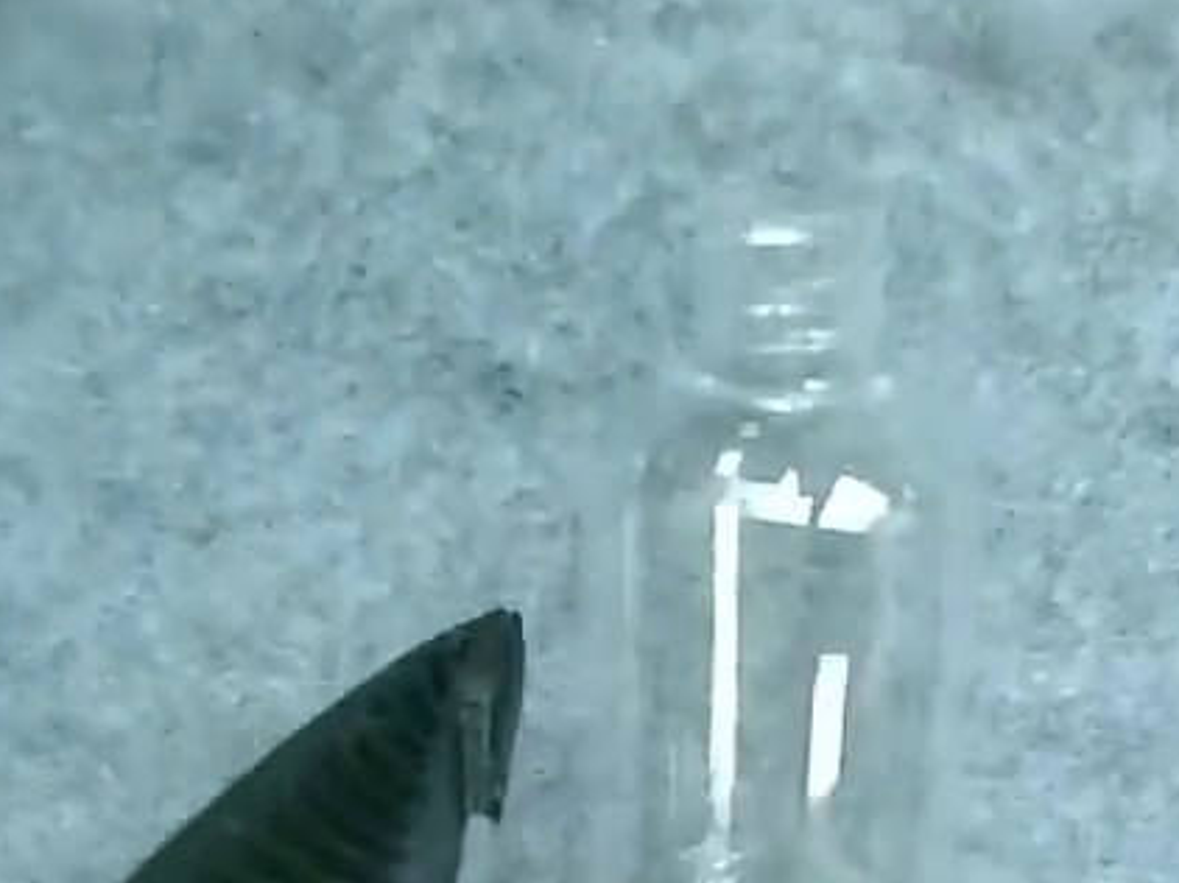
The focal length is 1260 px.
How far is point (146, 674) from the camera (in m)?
0.156
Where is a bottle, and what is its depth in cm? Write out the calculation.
Location: (775, 590)
Edges: (604, 628), (956, 628)
Span in the image = 956 - 604 = 352 px
Actual span ~ 4.4 cm
Distance from the camera = focal length * actual span / span in the image = 1260 * 4.4 / 352 = 15.8 cm
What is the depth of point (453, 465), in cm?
14.9
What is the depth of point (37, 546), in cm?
15.0
